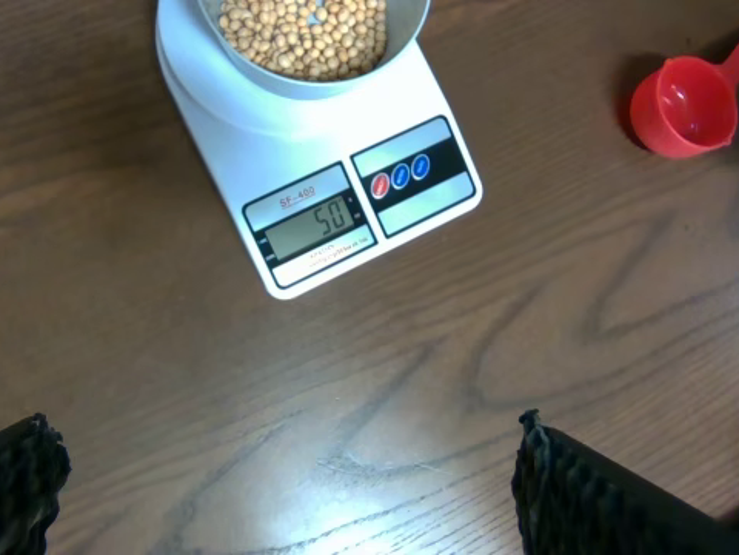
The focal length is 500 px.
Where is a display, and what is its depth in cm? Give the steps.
Pixel: (324, 221)
Endpoints: (273, 247), (347, 210)
Span in the image = √((347 - 273)² + (247 - 210)²) = 83 px
Actual span ≈ 5.1 cm
Depth = focal length × actual span / span in the image = 500 × 5.1 / 83 = 30.7 cm
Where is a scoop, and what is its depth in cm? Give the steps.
Pixel: (682, 110)
Endpoints: (699, 58), (732, 140)
Span in the image = √((732 - 699)² + (140 - 58)²) = 88 px
Actual span ≈ 5.7 cm
Depth = focal length × actual span / span in the image = 500 × 5.7 / 88 = 32.4 cm
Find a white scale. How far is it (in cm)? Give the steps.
Pixel: (344, 170)
Endpoints: (205, 160), (422, 54)
Span in the image = √((422 - 205)² + (160 - 54)²) = 242 px
Actual span ≈ 15.1 cm
Depth = focal length × actual span / span in the image = 500 × 15.1 / 242 = 31.2 cm
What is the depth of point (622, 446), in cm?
33.4
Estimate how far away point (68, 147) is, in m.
0.306
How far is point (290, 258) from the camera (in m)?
0.299
